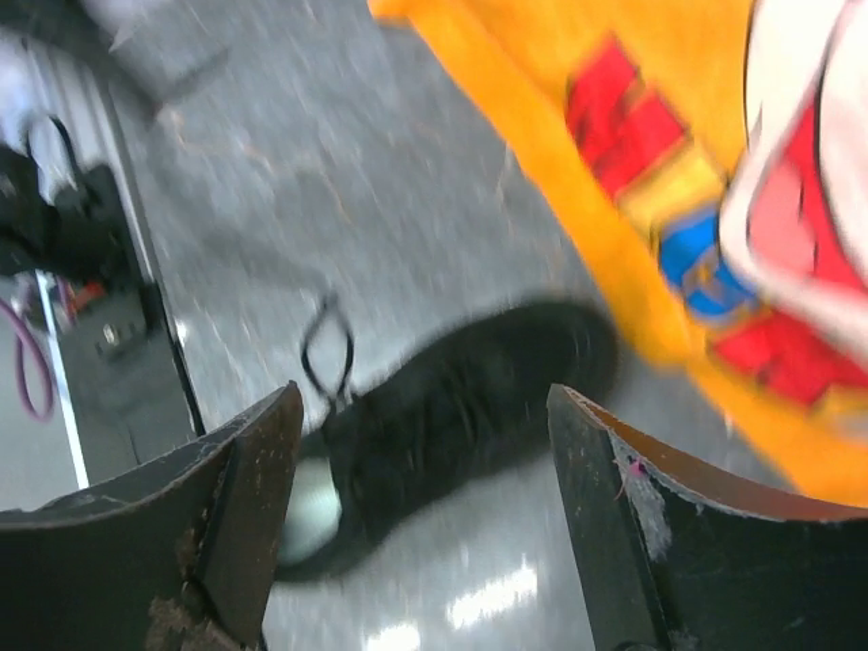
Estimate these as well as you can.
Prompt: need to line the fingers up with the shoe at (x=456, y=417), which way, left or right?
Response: Right for the shoe at (x=456, y=417).

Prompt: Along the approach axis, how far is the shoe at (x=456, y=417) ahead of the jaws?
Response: 0.067 m more.

